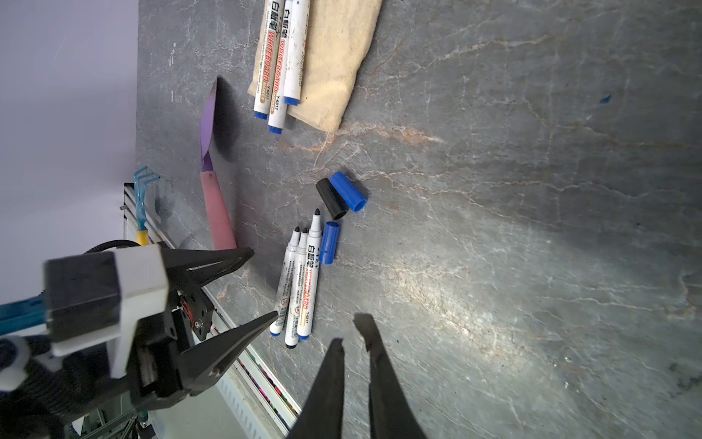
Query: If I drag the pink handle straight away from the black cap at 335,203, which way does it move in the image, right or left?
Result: left
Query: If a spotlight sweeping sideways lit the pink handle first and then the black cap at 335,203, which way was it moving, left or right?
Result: right
